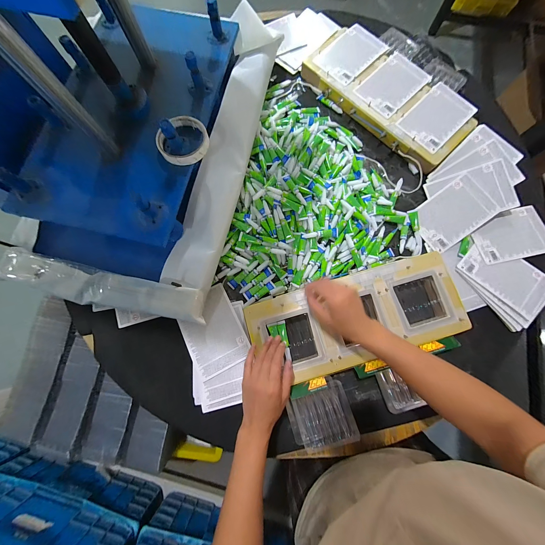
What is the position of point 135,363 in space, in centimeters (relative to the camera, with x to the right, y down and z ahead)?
(-29.0, 19.2, 49.3)

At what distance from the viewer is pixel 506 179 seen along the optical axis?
52.2 cm

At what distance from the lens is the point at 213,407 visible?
0.446 m

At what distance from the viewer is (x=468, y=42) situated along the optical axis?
1677 mm

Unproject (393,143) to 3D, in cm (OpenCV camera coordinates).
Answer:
(29.2, -31.1, 56.2)

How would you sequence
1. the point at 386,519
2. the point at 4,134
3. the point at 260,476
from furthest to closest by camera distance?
the point at 4,134
the point at 260,476
the point at 386,519

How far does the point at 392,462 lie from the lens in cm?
39.6

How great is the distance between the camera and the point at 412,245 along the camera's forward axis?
1.730 feet

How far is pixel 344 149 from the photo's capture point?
57.5cm

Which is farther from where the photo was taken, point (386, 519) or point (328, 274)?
point (328, 274)

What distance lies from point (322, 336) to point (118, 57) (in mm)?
690

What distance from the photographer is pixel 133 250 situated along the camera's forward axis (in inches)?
17.28

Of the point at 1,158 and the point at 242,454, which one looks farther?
the point at 1,158

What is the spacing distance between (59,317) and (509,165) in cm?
115.5

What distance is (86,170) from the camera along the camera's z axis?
16.01 inches

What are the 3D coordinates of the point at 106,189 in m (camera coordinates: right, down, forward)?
(-0.285, -0.142, 0.400)

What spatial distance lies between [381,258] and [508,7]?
2418 millimetres

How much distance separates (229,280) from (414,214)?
447mm

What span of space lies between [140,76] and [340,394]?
2.379ft

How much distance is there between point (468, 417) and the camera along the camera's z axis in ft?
1.008

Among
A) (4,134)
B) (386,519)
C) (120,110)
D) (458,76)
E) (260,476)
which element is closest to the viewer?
(386,519)

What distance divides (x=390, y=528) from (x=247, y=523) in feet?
0.610

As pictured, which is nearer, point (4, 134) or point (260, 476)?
point (260, 476)
